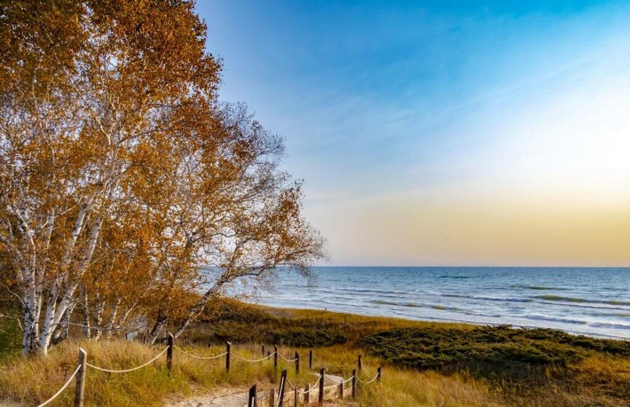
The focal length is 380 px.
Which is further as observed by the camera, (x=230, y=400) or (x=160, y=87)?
(x=160, y=87)

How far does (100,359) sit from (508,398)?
1376 cm

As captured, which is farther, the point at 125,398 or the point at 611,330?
the point at 611,330

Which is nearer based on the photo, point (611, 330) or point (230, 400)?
point (230, 400)

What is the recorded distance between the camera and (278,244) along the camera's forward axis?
569 inches

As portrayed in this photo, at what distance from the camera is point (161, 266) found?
11336 mm

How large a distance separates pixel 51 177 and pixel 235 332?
2034 centimetres

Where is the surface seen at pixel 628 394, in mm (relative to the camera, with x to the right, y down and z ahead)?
(11575, 7043, 13875)

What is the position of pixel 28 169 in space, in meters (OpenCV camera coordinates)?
(-6.81, -0.82, 8.94)

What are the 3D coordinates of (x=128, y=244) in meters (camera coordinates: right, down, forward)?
(-5.42, 1.18, 10.91)

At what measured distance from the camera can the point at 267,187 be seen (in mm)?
14859

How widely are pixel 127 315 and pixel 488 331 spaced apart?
75.3 ft

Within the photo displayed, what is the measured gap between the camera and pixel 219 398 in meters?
8.81

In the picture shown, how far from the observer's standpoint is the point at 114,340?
35.9ft

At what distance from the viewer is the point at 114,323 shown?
42.8 feet

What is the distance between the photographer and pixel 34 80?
9555 mm

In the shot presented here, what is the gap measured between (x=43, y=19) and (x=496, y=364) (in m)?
22.0

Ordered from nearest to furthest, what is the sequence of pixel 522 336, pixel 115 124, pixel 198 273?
pixel 115 124 → pixel 198 273 → pixel 522 336

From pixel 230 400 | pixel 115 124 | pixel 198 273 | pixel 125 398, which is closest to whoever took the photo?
pixel 125 398

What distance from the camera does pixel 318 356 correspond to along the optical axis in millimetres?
21359

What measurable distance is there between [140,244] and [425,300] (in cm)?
5218

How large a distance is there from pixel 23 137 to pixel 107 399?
21.9ft

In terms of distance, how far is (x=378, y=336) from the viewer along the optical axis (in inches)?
1013
